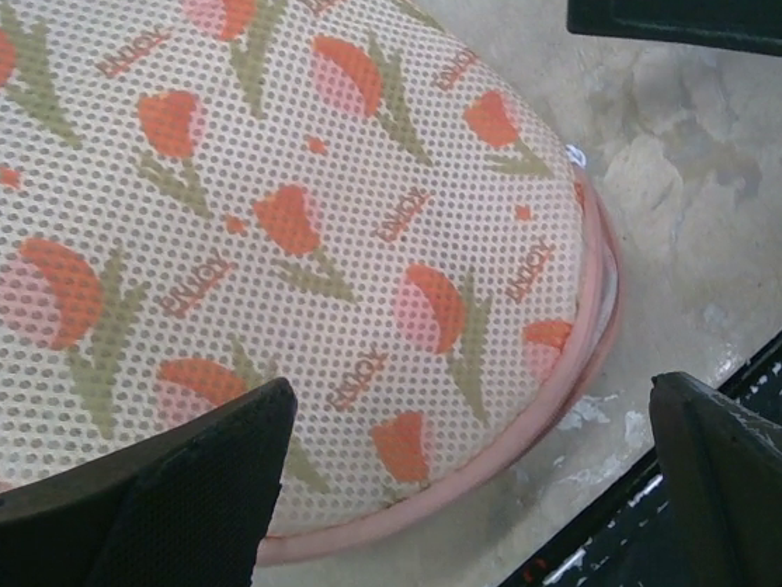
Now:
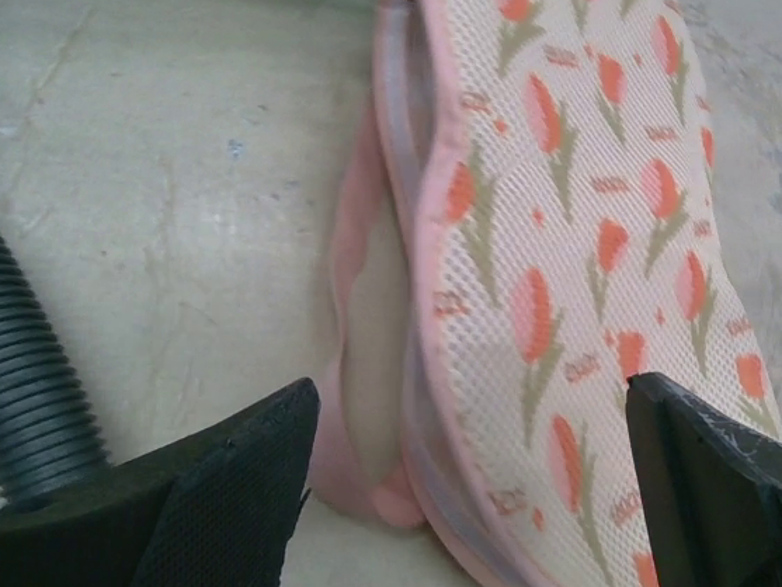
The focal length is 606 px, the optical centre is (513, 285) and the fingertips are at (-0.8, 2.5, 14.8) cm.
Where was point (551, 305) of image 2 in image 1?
[89, 260]
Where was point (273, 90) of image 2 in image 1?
out of view
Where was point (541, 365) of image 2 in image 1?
[103, 332]
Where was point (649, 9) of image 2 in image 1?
out of view
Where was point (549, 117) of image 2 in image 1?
out of view
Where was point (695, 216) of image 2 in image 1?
out of view
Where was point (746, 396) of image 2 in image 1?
[494, 151]
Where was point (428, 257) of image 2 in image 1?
out of view
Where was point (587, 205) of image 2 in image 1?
[103, 105]
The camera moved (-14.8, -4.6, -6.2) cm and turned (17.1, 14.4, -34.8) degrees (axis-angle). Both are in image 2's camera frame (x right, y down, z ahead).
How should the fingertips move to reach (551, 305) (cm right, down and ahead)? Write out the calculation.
Same point in image 1: (89, 260)
Lens distortion: small
With the camera's turn undone = (89, 260) rotated by (-17.1, -14.4, 34.8) degrees = (-100, 108)
Shift in x = -100 - 551 = -651 px
Pixels from centre = -100 - 513 = -613 px
Depth = (focal length · move right - pixels from centre · move ahead) / shift = (606 · (-14.8) - (-613) · (-6.2)) / (-651) = (-8968.8 - 3800.6) / (-651) = -12769.4 / (-651) = 19.6 cm
Right of the camera = (x - centre x) · depth / focal length = (551 - 513) · 19.6 / 606 = 1.2 cm
Down from the camera = (y - centre y) · depth / focal length = (305 - 285) · 19.6 / 606 = 0.6 cm
From the fingertips = (right, down, depth) - fingertips = (1.2, 0.6, 19.6) - (-0.8, 2.5, 14.8) = (2.0, -1.9, 4.8) cm
Would closing now pinch that exact spot? no
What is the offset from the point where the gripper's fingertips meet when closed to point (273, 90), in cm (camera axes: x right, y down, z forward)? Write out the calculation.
Same point in image 1: out of view, so can't triangulate
Depth ≈ 23.2 cm
Right of the camera = (x - centre x) · depth / focal length = (273 - 513) · 23.2 / 606 = -9.2 cm
Down from the camera = (y - centre y) · depth / focal length = (90 - 285) · 23.2 / 606 = -7.5 cm
From the fingertips = (right, down, depth) - fingertips = (-9.2, -7.5, 23.2) - (-0.8, 2.5, 14.8) = (-8.4, -10.0, 8.4) cm
Would closing now pinch that exact spot? no
